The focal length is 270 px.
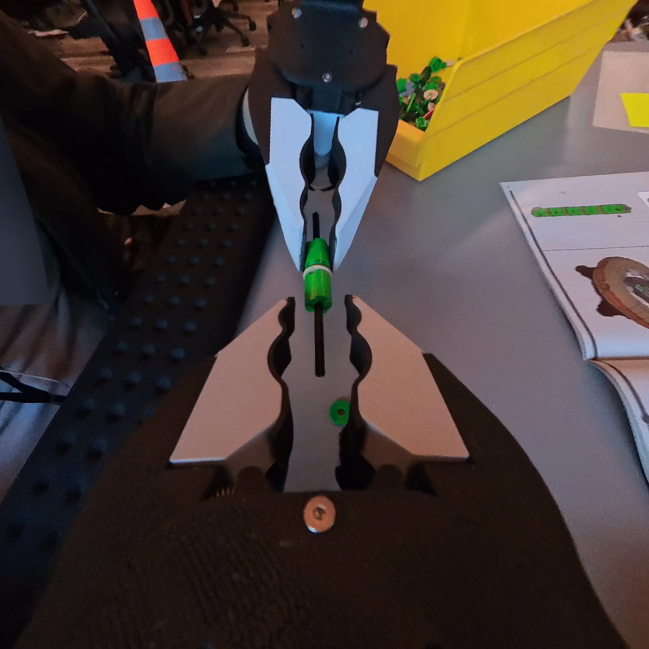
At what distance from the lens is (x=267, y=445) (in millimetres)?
69

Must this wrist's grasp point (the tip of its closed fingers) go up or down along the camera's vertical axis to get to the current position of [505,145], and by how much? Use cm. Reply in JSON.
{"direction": "up", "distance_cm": 19.2}

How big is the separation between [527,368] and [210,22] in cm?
400.8

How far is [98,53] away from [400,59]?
11.313ft

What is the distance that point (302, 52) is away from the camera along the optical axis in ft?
0.54

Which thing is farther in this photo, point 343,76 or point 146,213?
point 146,213

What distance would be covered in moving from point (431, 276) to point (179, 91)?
30.8cm

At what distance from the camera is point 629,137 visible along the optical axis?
0.979 feet

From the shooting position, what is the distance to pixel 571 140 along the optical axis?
305mm

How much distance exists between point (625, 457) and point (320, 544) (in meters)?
0.21

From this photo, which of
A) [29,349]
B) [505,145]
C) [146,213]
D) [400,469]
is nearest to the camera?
[400,469]

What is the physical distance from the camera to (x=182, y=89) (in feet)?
0.90

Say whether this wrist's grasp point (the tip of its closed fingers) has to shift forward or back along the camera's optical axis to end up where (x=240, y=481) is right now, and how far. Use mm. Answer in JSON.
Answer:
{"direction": "back", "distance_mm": 95}

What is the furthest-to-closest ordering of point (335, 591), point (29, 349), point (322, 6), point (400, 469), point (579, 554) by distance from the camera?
point (29, 349) > point (322, 6) > point (579, 554) > point (400, 469) > point (335, 591)

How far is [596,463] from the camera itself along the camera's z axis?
15.8 centimetres

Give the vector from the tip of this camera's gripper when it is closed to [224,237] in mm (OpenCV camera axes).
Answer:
(-90, -66, 95)

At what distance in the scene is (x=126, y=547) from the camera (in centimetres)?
4.9

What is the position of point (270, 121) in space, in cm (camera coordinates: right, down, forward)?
(-3.3, -12.2, 16.4)

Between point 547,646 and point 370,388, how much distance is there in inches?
2.10

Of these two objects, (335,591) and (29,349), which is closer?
(335,591)

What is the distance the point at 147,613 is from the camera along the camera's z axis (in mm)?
40

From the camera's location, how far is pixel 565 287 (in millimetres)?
213

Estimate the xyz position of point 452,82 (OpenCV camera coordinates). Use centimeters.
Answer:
(9.8, -18.5, 20.9)

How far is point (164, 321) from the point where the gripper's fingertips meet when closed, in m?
0.13

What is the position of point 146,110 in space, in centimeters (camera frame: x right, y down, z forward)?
(-18.4, -22.2, 28.2)

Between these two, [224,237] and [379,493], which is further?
[224,237]

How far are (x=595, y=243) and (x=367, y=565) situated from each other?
312 mm
